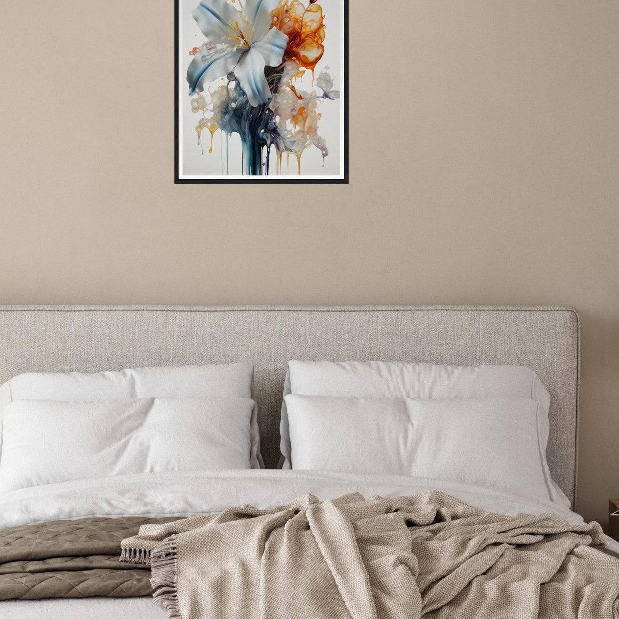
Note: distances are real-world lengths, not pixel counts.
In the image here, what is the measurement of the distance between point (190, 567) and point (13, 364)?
1641 mm

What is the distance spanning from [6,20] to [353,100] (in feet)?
4.44

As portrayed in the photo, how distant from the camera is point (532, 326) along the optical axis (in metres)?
3.43

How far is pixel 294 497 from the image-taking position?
2.50 meters

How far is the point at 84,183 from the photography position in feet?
11.4

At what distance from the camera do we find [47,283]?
3.48 metres

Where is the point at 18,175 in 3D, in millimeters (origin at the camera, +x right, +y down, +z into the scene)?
(-1109, -512, 3458)

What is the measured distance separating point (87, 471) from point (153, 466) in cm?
21

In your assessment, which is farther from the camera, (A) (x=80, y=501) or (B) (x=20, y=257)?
(B) (x=20, y=257)

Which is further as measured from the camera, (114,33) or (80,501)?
(114,33)

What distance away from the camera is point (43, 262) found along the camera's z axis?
3479mm

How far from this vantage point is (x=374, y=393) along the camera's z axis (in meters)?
3.20

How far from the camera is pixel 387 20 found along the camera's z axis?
3533mm

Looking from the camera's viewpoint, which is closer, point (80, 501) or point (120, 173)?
point (80, 501)

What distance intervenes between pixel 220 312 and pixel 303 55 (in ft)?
3.40

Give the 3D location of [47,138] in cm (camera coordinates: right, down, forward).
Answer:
(-100, -65, 346)

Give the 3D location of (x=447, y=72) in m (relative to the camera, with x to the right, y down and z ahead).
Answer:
(0.53, -0.90, 3.54)

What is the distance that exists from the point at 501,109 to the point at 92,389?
1.86 meters

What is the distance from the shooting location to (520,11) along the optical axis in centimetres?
355

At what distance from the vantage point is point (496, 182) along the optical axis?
3.56 meters

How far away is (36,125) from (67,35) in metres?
0.36
